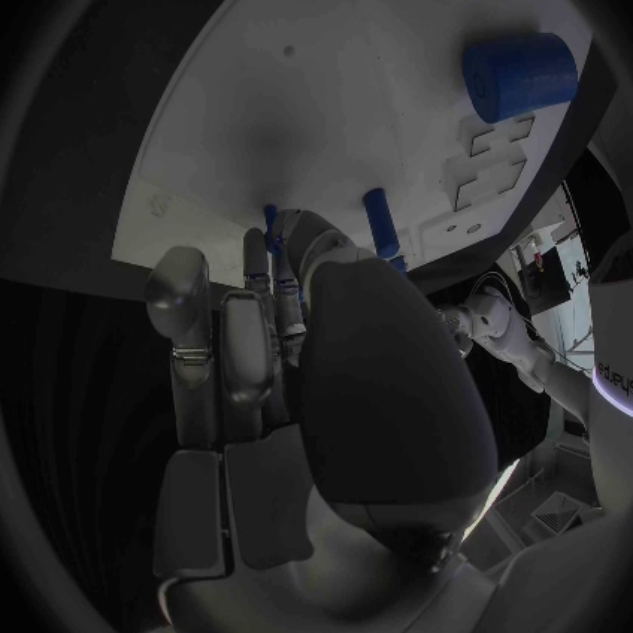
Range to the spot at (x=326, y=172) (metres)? 0.101
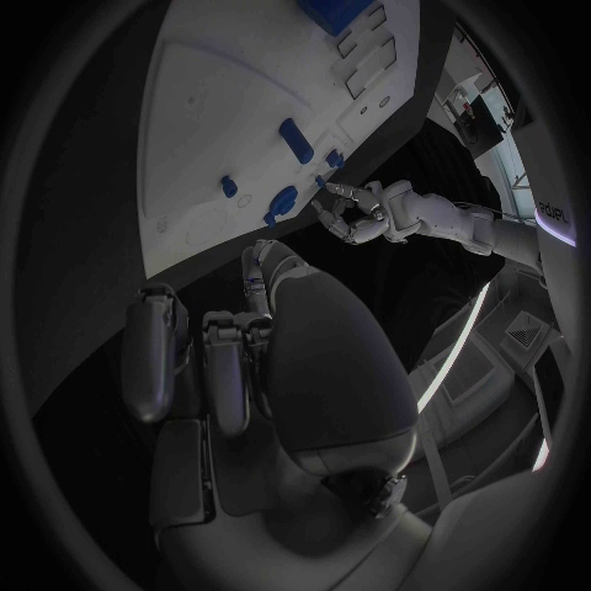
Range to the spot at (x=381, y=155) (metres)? 0.461
